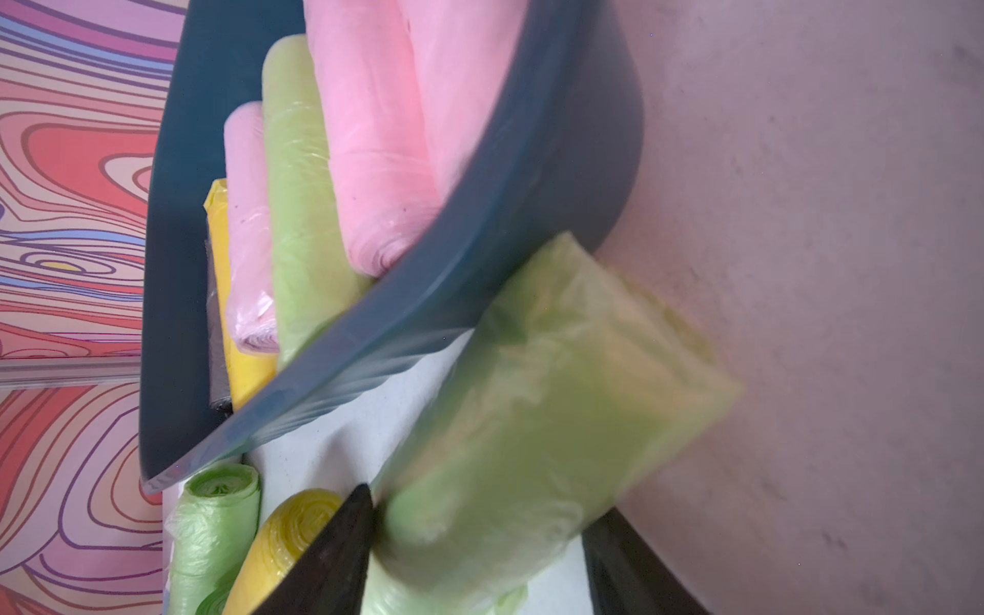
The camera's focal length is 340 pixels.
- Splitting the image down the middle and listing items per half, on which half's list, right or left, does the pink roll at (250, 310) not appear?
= right
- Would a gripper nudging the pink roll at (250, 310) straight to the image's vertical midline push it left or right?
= right
